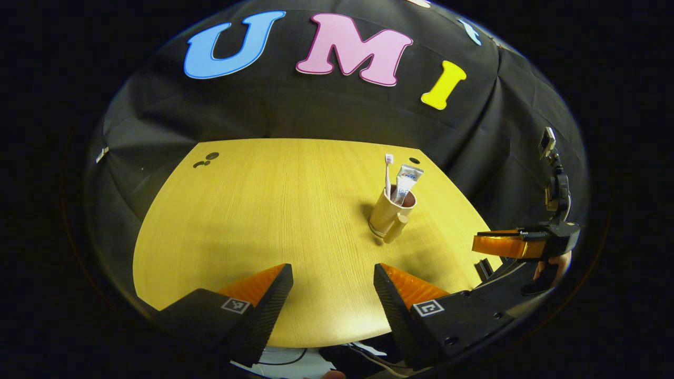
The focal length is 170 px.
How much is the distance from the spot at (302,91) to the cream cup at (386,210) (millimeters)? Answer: 482 mm.
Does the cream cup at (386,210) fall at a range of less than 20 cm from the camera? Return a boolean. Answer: False
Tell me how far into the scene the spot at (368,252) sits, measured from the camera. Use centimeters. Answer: 33.1 cm.
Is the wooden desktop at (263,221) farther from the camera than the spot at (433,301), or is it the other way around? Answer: The wooden desktop at (263,221).
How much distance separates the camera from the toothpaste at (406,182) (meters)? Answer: 0.307 m.
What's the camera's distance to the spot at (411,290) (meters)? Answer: 0.089 m.
